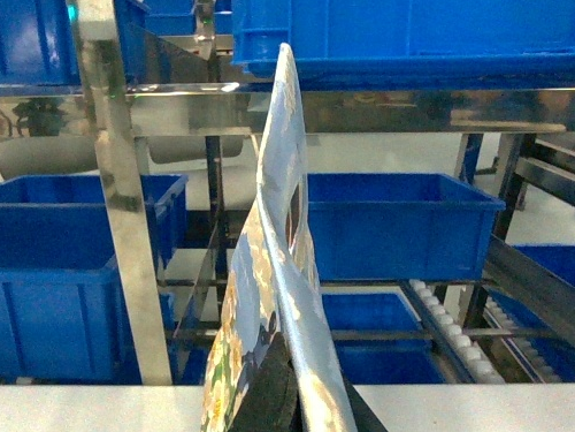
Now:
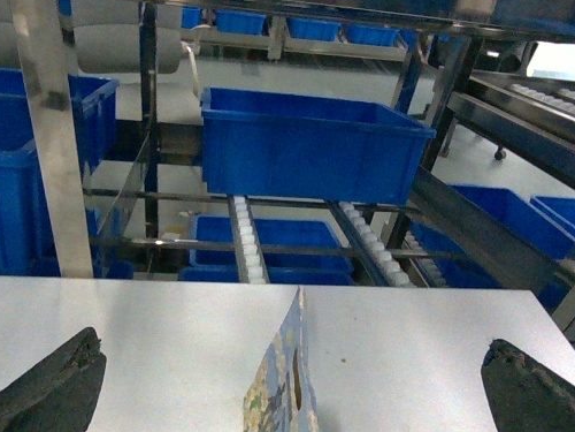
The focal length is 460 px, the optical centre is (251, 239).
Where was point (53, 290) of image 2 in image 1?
[136, 400]
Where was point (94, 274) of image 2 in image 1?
[173, 379]
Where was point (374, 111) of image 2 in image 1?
[437, 182]
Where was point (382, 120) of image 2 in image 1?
[447, 192]
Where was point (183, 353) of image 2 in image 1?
out of view
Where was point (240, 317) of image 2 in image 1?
hidden
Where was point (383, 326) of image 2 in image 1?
[467, 431]
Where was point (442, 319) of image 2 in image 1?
[532, 421]
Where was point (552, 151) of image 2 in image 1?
out of view
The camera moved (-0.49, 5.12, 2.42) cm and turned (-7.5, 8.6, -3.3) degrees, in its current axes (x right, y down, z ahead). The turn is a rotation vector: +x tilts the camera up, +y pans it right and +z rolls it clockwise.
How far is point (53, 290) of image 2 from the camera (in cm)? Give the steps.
Same point in image 1: (136, 400)
Lens distortion: small
Without the rotation = (136, 400) rotated by (7.5, -8.6, 3.3) degrees = (57, 332)
Parallax in y = 332 - 290 = 42 px
Pixels from centre = 332 - 239 = 93 px
Depth = (focal length * move down - pixels from centre * move ahead) / parallax = (460 * 5.12 - 93 * 2.42) / 42 = (2355.2 - 225.06) / 42 = 2130.14 / 42 = 50.7 cm
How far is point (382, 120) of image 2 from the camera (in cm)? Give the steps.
Same point in image 1: (447, 192)
Lens distortion: small
Without the rotation = (447, 192) rotated by (7.5, -8.6, 3.3) degrees = (377, 143)
Parallax in y = 143 - 120 = 23 px
Pixels from centre = 143 - 239 = -96 px
Depth = (focal length * move down - pixels from centre * move ahead) / parallax = (460 * 5.12 - (-96) * 2.42) / 23 = (2355.2 - (-232.32)) / 23 = 2587.52 / 23 = 112.5 cm
